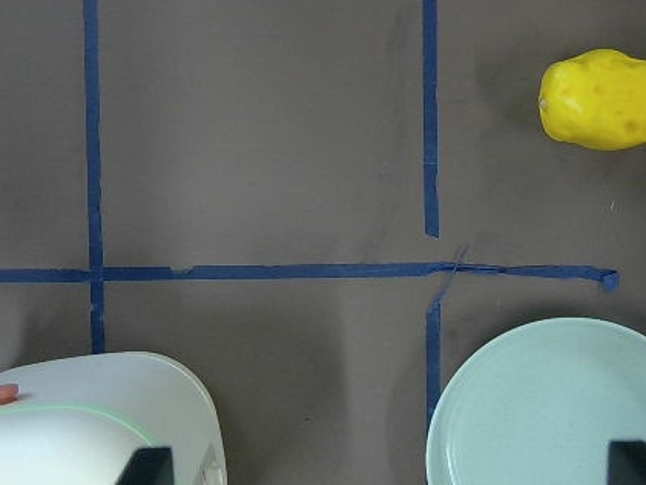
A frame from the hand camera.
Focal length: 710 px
Prompt: Not the pixel distance, the real one: how far is the surface at column 54, row 321 from the surface at column 594, row 425? Roughly is fine.
Response: 40 cm

Prompt: Give the depth of the surface at column 577, row 436 relative to the camera. Roughly is fine.
Response: 51 cm

Prompt: Compute the depth of the surface at column 158, row 243 in camera coordinates. Roughly is fine.
Response: 52 cm

Prompt: What's the depth to the surface at column 524, row 428? Roughly is fine.
Response: 51 cm

Prompt: Can you estimate how far the surface at column 577, row 436 is from the surface at column 158, row 243? Roughly is fine.
Response: 33 cm

Prompt: From the surface at column 392, row 379, how far is the surface at column 524, row 428? Roughly is fine.
Response: 10 cm

Prompt: closest to cam between the surface at column 645, row 482 and the surface at column 392, row 379?
Response: the surface at column 645, row 482

